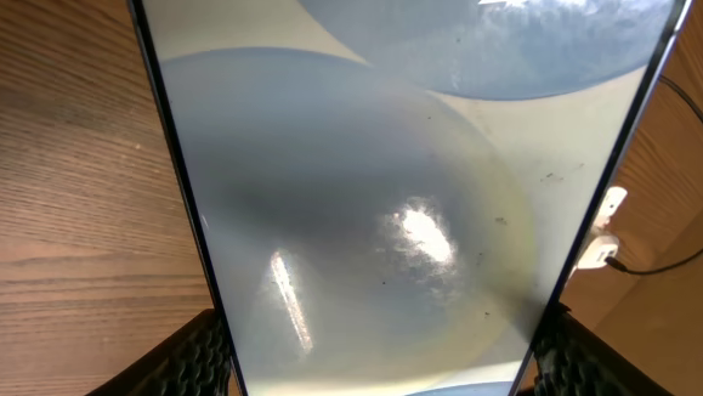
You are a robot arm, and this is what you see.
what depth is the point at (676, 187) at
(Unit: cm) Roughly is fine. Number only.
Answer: 61
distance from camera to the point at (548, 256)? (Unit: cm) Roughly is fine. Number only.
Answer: 7
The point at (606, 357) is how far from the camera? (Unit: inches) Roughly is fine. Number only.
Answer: 3
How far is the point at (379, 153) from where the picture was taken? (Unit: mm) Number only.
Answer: 63
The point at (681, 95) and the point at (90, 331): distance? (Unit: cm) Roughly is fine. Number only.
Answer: 66
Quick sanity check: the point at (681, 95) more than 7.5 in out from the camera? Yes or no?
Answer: Yes.
